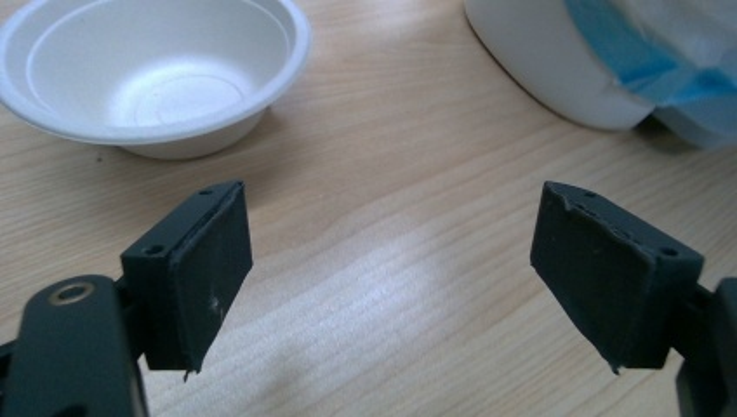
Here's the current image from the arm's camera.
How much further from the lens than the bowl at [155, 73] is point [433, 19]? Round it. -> Roughly 6 cm
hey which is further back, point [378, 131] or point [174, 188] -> Point [378, 131]
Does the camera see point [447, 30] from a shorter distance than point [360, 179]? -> No
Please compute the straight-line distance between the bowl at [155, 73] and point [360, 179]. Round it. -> Roughly 14 cm
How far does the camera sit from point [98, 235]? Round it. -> Roughly 16 cm
